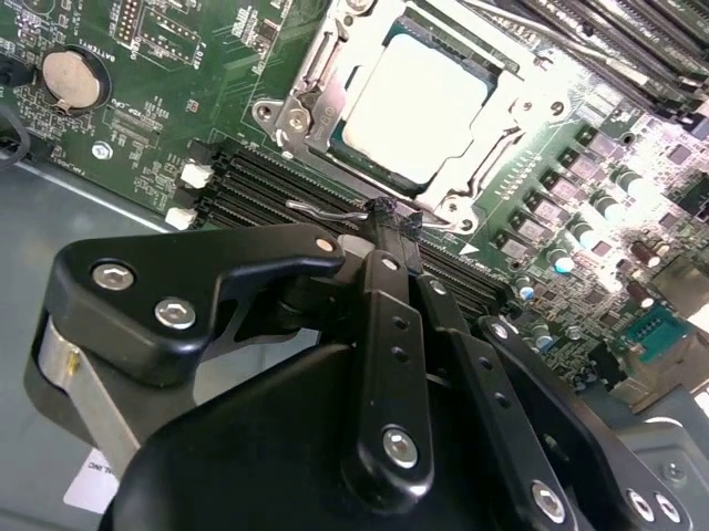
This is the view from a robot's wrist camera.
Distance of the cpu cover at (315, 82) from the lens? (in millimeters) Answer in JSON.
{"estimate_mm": 155}
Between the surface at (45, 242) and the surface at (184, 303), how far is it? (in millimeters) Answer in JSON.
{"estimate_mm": 124}
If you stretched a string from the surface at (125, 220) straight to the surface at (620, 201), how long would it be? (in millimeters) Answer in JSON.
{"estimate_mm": 205}
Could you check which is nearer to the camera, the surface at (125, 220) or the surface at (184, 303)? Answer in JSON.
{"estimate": "surface at (184, 303)"}
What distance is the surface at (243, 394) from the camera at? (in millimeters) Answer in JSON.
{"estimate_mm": 68}
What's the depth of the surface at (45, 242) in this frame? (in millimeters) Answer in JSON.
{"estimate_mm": 162}
